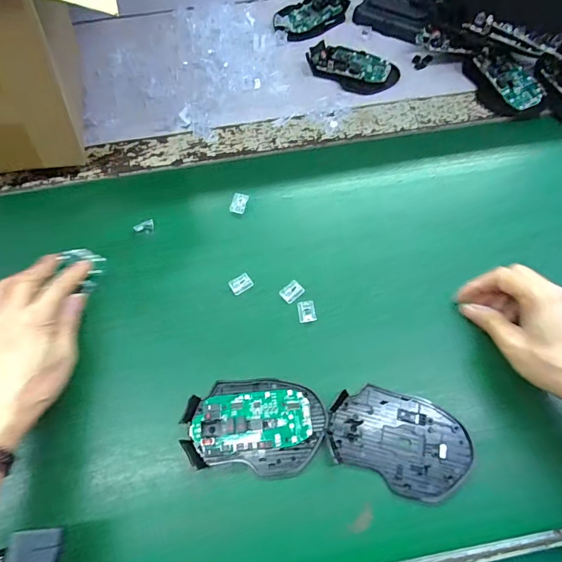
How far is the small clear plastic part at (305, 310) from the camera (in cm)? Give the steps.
Opposite edges: (305, 300), (308, 323)
True size ≈ 2.1 cm
Size in the image = √((308 - 305)² + (323 - 300)²) = 23 px
Focal length ≈ 400 px
Distance = focal length · true size / size in the image = 400 · 2.1 / 23 = 36.5 cm
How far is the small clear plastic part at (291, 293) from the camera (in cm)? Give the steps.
Opposite edges: (282, 299), (300, 284)
True size ≈ 2.2 cm
Size in the image = √((300 - 282)² + (299 - 284)²) = 23 px
Distance = focal length · true size / size in the image = 400 · 2.2 / 23 = 38.3 cm
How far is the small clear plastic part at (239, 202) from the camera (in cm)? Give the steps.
Opposite edges: (241, 193), (235, 214)
True size ≈ 2.3 cm
Size in the image = √((241 - 235)² + (214 - 193)²) = 22 px
Distance = focal length · true size / size in the image = 400 · 2.3 / 22 = 41.8 cm
